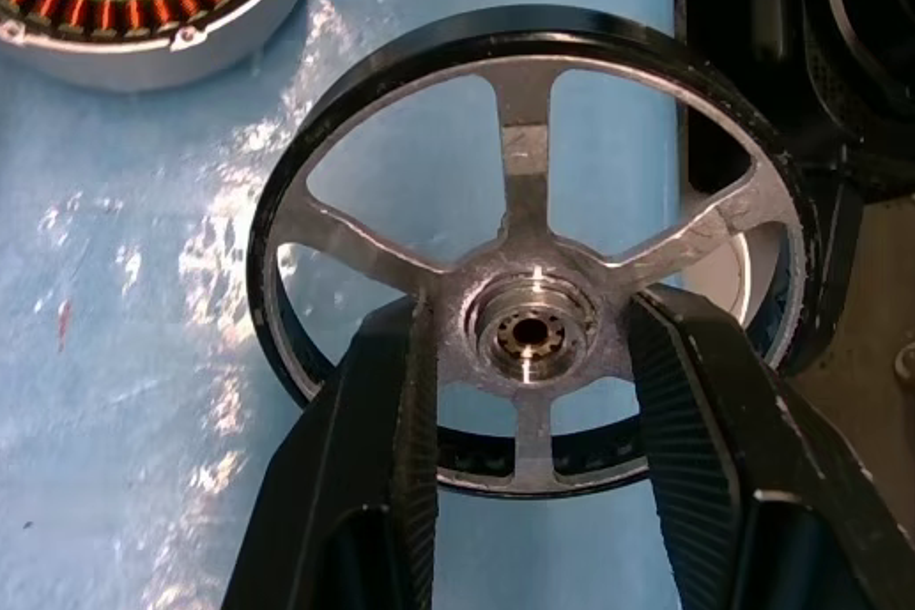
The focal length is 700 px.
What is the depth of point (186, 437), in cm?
16.3
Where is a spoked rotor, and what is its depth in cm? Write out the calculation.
Pixel: (517, 158)
Edges: (464, 383), (663, 36)
Span in pixels = sqrt((663 - 464)^2 + (383 - 36)^2) = 400 px
Real span: about 5.5 cm
Distance from the camera = focal length * real span / span in pixels = 700 * 5.5 / 400 = 9.6 cm
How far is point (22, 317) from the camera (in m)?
0.16
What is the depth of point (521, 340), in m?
0.10
